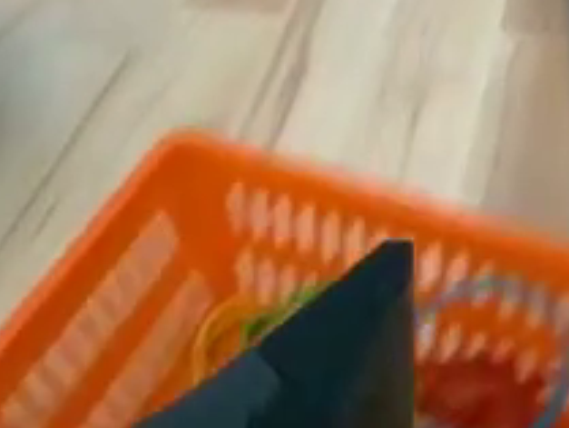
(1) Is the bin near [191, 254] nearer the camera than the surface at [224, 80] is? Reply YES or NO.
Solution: YES.
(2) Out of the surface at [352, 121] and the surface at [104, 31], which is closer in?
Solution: The surface at [352, 121].
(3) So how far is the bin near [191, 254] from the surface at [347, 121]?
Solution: ~92 mm.
